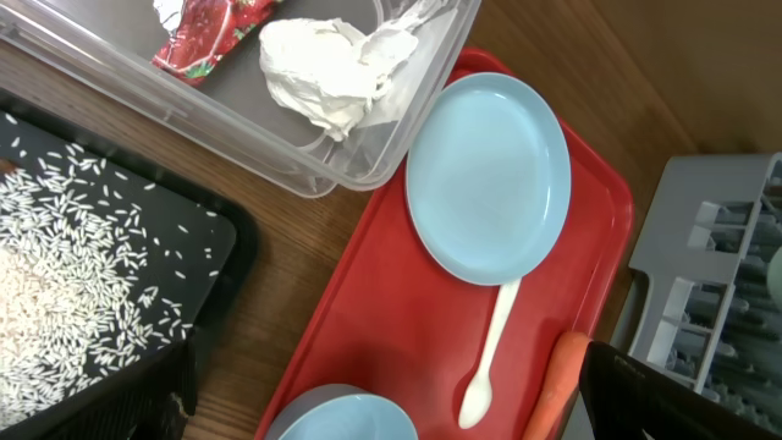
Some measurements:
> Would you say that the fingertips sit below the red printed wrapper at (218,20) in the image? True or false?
True.
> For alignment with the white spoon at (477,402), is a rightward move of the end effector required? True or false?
True
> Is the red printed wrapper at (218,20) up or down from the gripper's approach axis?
For pointing at the red printed wrapper at (218,20), the required vertical shift in the gripper's own frame is up.
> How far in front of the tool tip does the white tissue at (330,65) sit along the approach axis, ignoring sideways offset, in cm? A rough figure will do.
About 19 cm along the axis.
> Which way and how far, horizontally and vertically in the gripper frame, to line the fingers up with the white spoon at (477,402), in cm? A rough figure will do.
The in-plane displacement from the gripper axis to the white spoon at (477,402) amounts to 8 cm right and 24 cm down.
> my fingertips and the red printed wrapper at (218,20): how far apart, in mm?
About 244 mm from the red printed wrapper at (218,20).
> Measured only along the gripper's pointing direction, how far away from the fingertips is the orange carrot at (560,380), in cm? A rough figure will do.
21 cm ahead.
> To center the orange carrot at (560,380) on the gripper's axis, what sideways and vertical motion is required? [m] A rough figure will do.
To line the gripper up with the orange carrot at (560,380) in its own frame, it should move 0.17 m right and 0.25 m down.
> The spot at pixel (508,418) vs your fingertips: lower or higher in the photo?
The spot at pixel (508,418) is lower in the photo.
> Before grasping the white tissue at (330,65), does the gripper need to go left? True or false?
True
